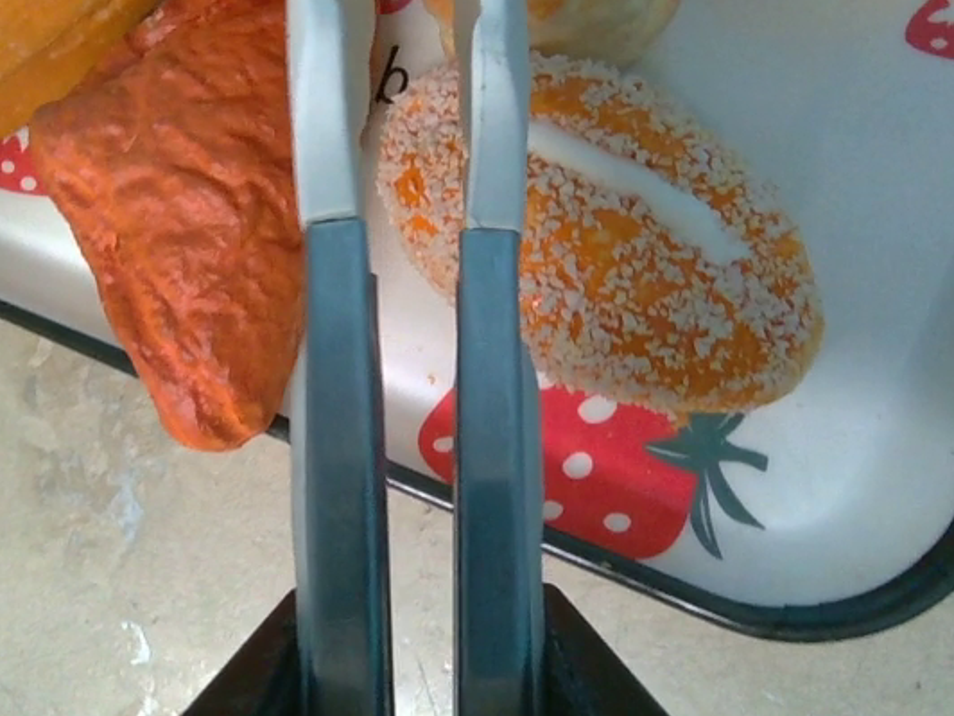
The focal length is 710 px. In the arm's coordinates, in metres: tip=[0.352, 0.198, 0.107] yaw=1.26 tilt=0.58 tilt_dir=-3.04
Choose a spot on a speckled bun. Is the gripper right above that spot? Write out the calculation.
Speckled bun: pixel (637, 320)
Going straight down, the gripper lands at: (423, 623)
Offset right in the picture ≈ 0.030 m
Offset up in the picture ≈ 0.046 m
Picture right, in the arm's axes = (cos(yaw), sin(yaw)) = (cos(1.26), sin(1.26)) = (0.306, 0.952)
Picture up, in the arm's axes = (-sin(yaw), cos(yaw)) = (-0.952, 0.306)
Move = offset right * picture right + offset up * picture up = 0.030 * (0.306, 0.952) + 0.046 * (-0.952, 0.306) = (-0.035, 0.043) m
Target = tip + move = (0.352, 0.198) + (-0.035, 0.043) = (0.317, 0.241) m
Length of the move = sqrt((-0.035)^2 + 0.043^2) = 0.055 m
Lined up (within 0.02 m)? 0.055 >= 0.02, so no
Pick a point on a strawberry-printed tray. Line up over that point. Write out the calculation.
Strawberry-printed tray: pixel (820, 514)
Going straight down, the gripper lands at: (423, 623)
Offset right in the picture ≈ 0.073 m
Offset up in the picture ≈ 0.004 m
Picture right, in the arm's axes = (cos(yaw), sin(yaw)) = (cos(1.26), sin(1.26)) = (0.306, 0.952)
Picture up, in the arm's axes = (-sin(yaw), cos(yaw)) = (-0.952, 0.306)
Move = offset right * picture right + offset up * picture up = 0.073 * (0.306, 0.952) + 0.004 * (-0.952, 0.306) = (0.019, 0.071) m
Target = tip + move = (0.352, 0.198) + (0.019, 0.071) = (0.371, 0.269) m
Length of the move = sqrt(0.019^2 + 0.071^2) = 0.073 m
Lined up before moving (within 0.02 m)? 0.073 >= 0.02, so no
